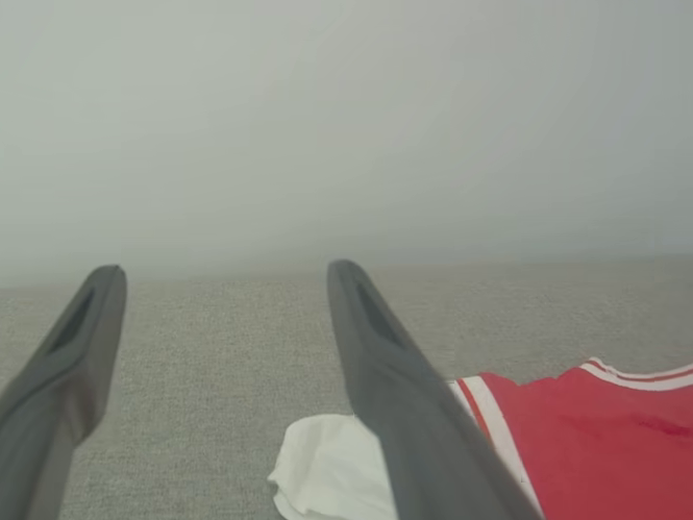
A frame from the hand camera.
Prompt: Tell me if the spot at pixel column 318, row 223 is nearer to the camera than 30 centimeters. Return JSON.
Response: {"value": false}

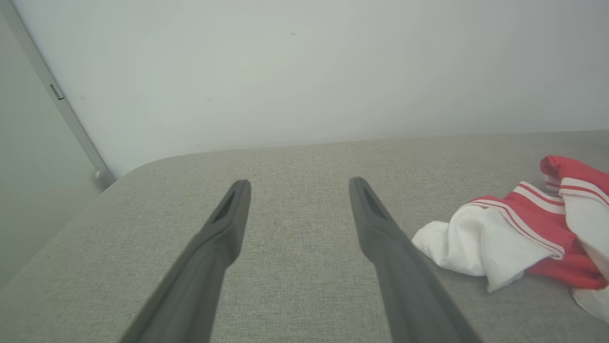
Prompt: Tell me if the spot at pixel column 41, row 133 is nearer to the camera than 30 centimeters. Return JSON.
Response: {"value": false}

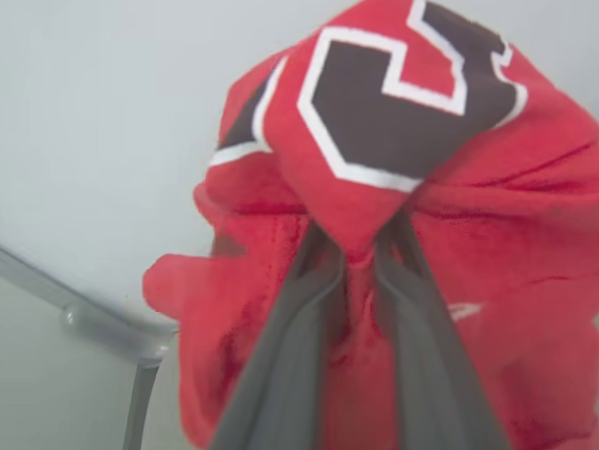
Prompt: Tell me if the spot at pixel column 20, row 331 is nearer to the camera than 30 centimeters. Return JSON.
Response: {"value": false}

